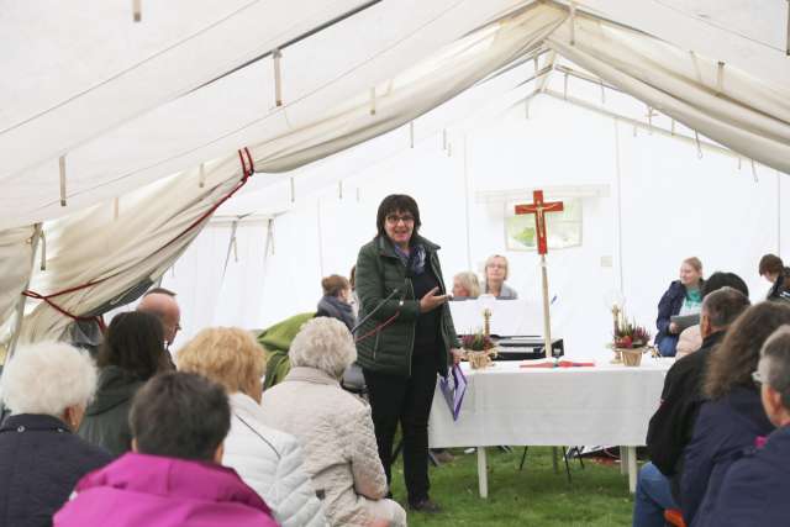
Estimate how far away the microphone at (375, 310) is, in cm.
523.0
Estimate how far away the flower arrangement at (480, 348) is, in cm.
600.4
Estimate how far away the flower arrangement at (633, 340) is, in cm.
583.6
